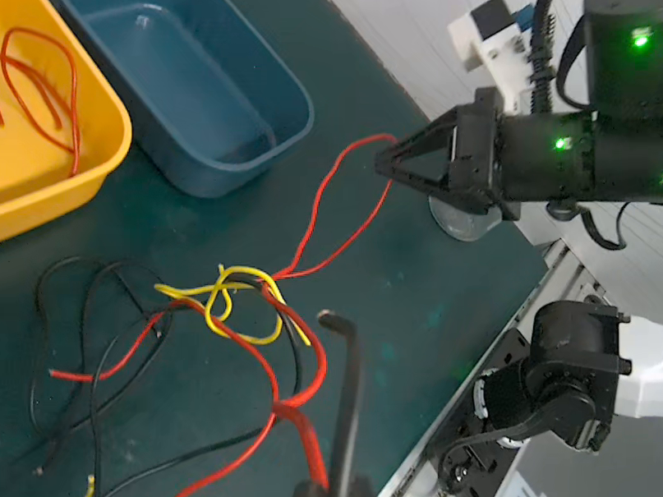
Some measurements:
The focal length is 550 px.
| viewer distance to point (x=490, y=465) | 51.4 centimetres |
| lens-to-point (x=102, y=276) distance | 42.5 centimetres |
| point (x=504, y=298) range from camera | 65.4 centimetres |
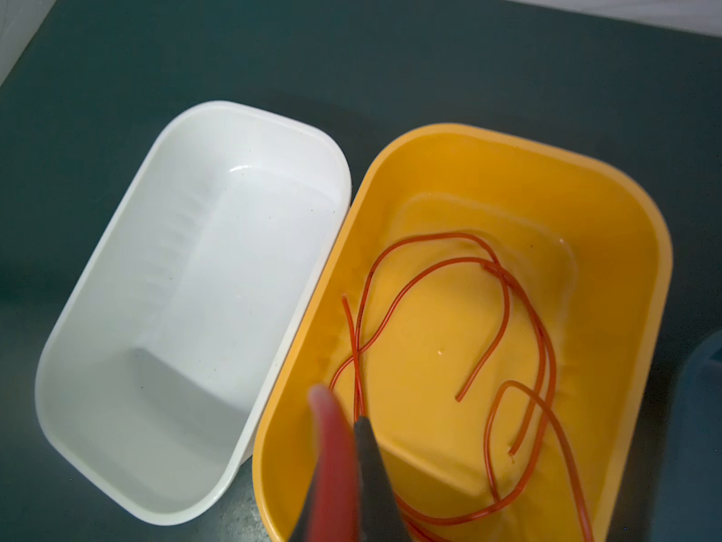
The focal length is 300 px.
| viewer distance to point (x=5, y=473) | 26.0 centimetres |
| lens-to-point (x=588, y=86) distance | 24.6 centimetres |
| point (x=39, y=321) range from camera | 28.7 centimetres |
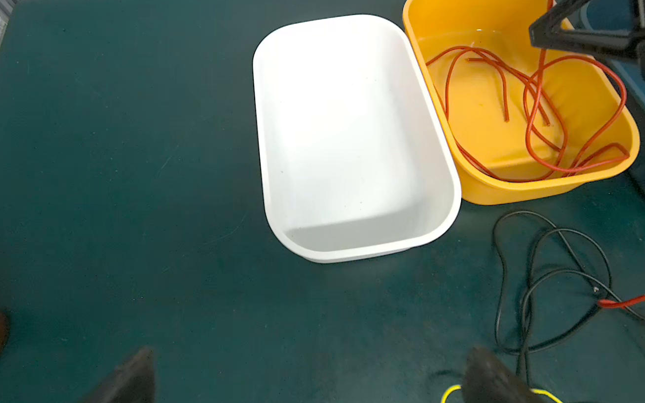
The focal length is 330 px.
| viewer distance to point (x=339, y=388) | 28.6 centimetres |
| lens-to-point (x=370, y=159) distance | 36.1 centimetres |
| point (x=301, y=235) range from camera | 32.6 centimetres |
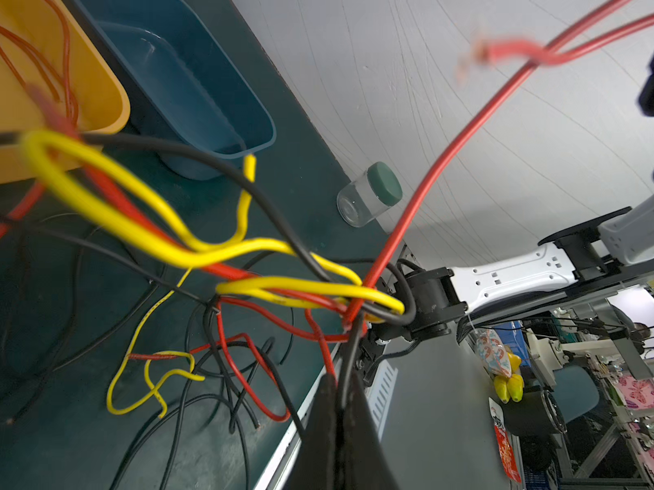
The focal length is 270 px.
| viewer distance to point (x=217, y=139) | 39.6 centimetres |
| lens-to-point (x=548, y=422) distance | 60.8 centimetres |
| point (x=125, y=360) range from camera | 22.7 centimetres |
